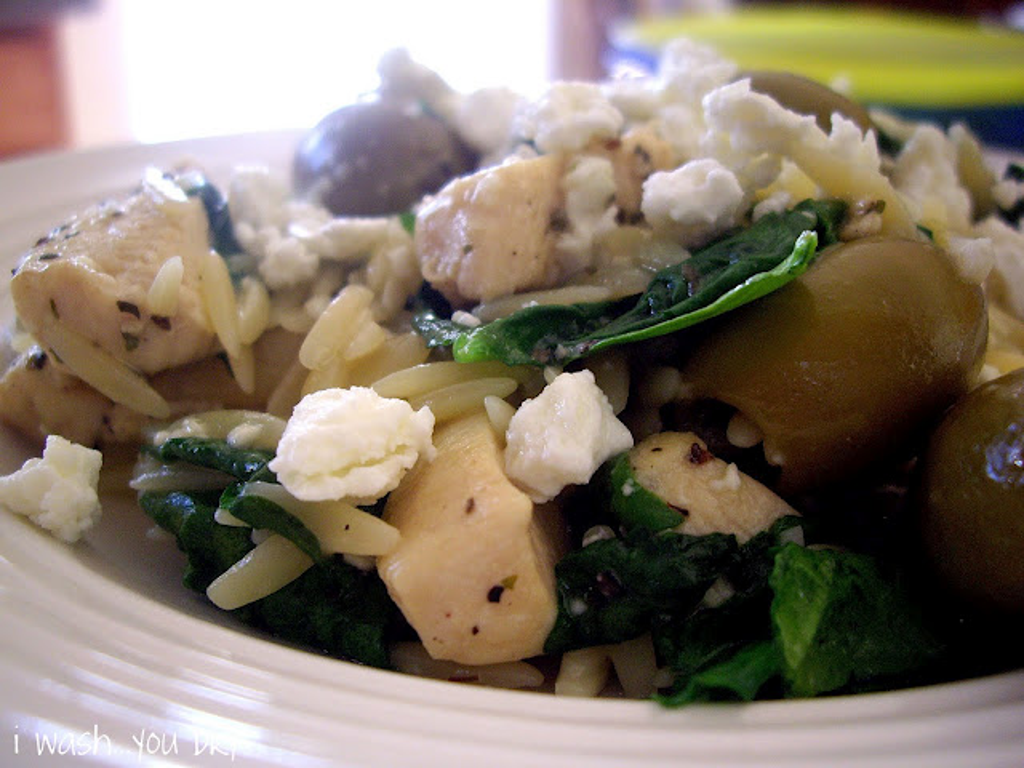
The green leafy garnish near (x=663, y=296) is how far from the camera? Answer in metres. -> 0.125 m.
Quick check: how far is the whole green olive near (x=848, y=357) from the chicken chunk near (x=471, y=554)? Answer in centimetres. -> 3.9 cm.
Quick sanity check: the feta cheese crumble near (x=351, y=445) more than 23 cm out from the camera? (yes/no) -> No.
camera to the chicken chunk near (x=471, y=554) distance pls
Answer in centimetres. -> 11.0 cm.
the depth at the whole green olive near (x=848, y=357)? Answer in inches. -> 4.6 in.
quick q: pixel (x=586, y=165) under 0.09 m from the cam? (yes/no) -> No.
